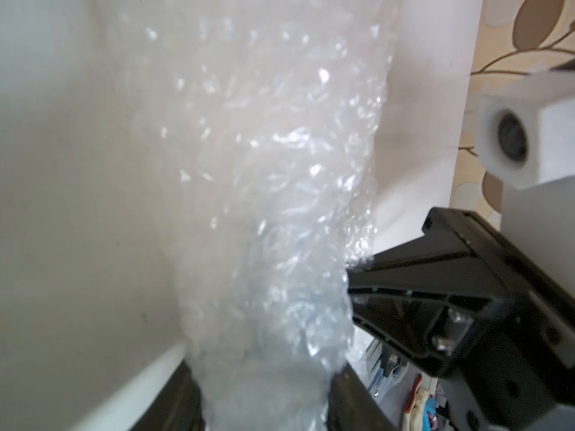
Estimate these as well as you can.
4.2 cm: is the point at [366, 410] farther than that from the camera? Yes.
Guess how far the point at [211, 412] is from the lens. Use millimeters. 68 mm.
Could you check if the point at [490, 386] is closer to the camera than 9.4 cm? No.
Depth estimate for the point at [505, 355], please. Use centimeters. 12.2 cm.
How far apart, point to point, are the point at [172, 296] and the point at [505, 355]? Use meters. 0.153 m.
